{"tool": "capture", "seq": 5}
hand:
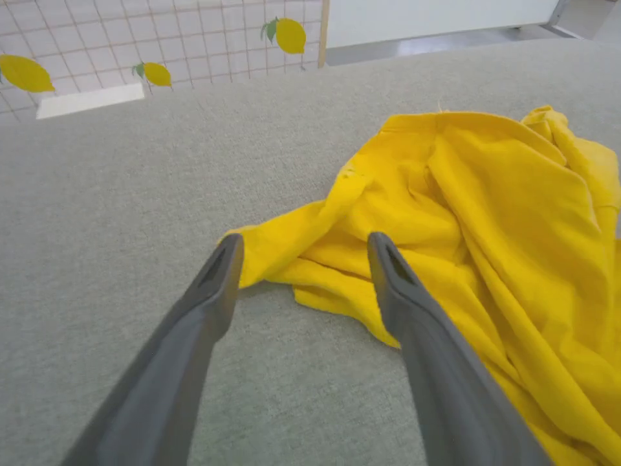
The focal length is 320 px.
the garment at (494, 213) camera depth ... 17.4cm
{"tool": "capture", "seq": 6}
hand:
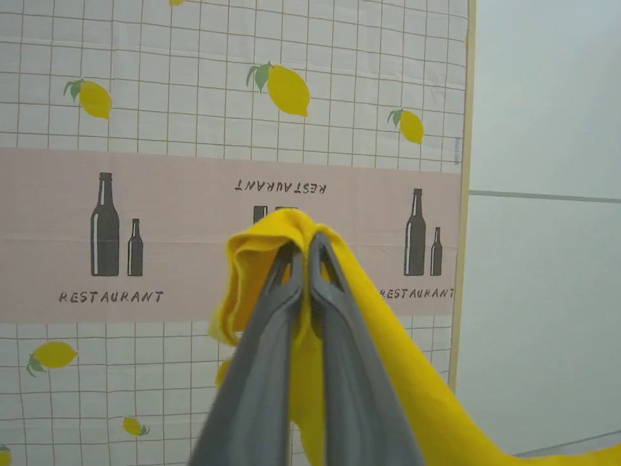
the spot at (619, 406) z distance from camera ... 103.4cm
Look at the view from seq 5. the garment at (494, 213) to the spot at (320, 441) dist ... 14.4cm
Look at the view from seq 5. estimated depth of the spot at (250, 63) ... 72.3cm
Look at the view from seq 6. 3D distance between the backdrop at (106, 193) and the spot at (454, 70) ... 68.2cm
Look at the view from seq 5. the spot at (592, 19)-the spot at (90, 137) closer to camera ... the spot at (90, 137)
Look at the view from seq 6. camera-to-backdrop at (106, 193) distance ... 48.4cm
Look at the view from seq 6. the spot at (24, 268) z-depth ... 46.0cm
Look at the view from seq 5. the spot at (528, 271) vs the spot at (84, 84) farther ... the spot at (84, 84)
